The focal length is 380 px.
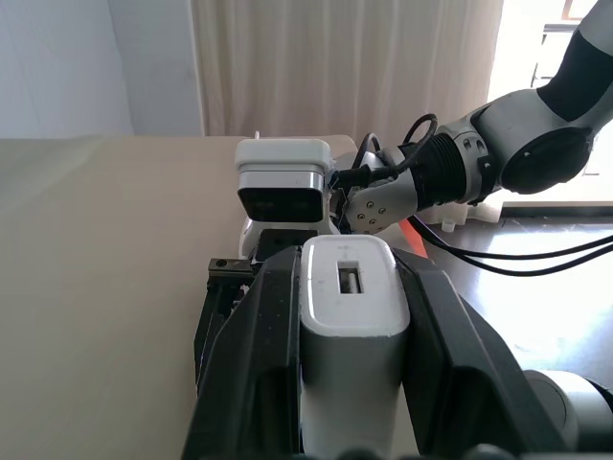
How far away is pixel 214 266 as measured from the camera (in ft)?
0.73

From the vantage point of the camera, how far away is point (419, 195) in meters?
0.29

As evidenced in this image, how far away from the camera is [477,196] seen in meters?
0.30

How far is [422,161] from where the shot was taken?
290mm

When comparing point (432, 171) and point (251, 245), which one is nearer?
point (251, 245)

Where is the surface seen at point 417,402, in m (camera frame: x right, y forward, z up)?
(0.021, 0.072, -0.033)

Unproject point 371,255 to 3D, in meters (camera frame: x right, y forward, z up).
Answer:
(0.016, 0.092, -0.006)

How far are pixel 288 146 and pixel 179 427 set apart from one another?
149mm

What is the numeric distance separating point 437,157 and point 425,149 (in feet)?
0.04

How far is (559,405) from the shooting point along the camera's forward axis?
0.30m

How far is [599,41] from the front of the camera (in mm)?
239

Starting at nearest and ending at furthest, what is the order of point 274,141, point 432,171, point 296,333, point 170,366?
point 296,333
point 274,141
point 170,366
point 432,171

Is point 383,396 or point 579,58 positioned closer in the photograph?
point 383,396

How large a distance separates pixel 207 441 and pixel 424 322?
0.04 metres

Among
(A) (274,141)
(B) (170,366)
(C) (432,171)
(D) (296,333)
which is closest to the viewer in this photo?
(D) (296,333)

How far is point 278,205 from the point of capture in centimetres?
19.6

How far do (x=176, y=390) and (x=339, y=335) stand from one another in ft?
0.56

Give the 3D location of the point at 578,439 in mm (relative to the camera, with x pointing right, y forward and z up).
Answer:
(206, 283, -159)

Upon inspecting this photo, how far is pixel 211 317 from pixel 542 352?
137.8 centimetres

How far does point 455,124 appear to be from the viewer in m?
0.30

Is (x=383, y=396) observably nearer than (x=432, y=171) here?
Yes

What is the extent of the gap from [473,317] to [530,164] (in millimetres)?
252

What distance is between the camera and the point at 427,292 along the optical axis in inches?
2.93
